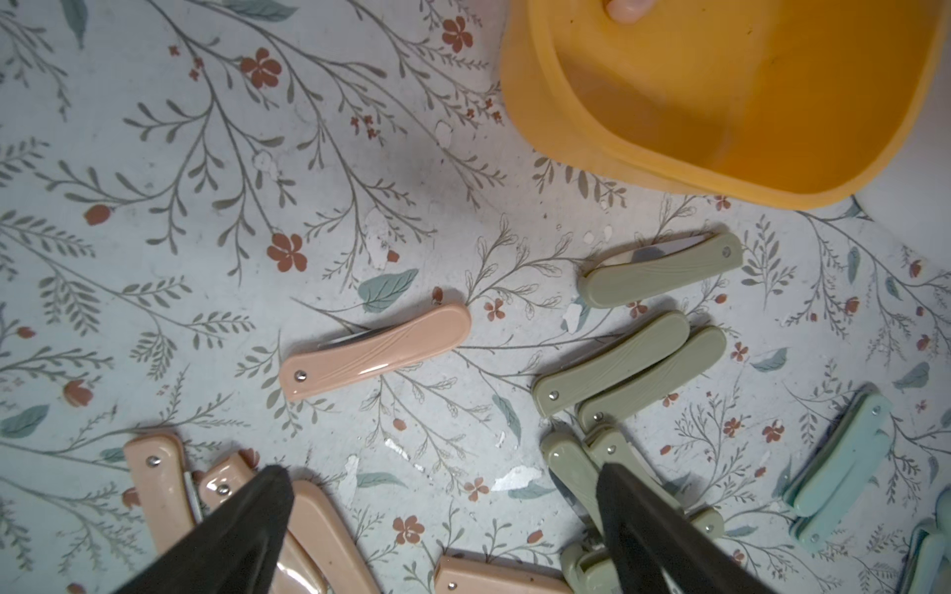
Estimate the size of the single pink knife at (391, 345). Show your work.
Real size ≈ 10.0 cm
Opposite edges: (280, 383), (471, 319)
Size in pixels = √((471 − 280)² + (383 − 319)²) = 201 px
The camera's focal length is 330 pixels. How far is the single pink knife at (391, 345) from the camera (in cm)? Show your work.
Depth = focal length × real size ÷ size in pixels = 330 × 10.0 ÷ 201 = 16.4 cm
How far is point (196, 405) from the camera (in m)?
0.170
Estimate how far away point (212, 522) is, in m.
0.071
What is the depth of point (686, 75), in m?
0.174
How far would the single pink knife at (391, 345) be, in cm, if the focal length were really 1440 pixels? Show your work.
Depth = focal length × real size ÷ size in pixels = 1440 × 10.0 ÷ 201 = 71.6 cm
